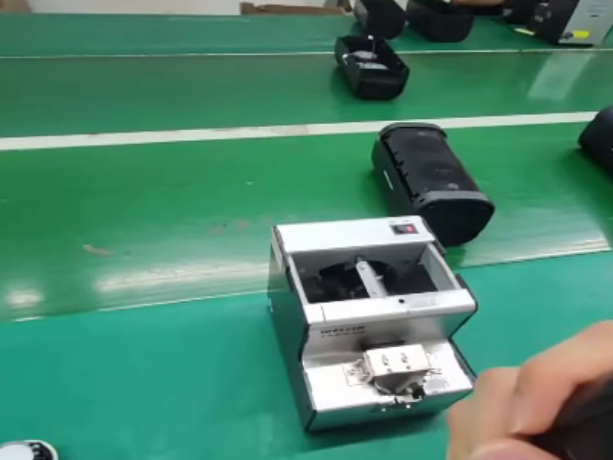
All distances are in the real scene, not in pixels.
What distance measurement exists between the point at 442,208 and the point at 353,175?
231 millimetres

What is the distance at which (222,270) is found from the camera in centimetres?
52.5

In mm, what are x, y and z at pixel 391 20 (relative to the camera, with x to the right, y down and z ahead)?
(221, -711, 1391)

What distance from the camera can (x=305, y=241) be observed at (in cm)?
37.6

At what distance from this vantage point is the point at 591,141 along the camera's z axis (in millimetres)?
823

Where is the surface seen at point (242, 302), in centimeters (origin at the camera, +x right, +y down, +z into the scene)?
(-6.6, 10.1, 48.4)

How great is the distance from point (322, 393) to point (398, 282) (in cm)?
15.2

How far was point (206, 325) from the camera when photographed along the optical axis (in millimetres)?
457

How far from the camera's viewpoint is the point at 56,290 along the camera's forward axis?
19.31 inches

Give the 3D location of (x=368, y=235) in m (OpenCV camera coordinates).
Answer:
(0.049, 0.008, 0.387)

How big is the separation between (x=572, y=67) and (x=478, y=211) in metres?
1.129

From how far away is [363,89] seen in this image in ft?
3.125

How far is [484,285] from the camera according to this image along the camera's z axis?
1.794ft

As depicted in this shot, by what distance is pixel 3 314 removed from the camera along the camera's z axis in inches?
17.99

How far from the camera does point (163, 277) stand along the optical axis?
51.3 cm
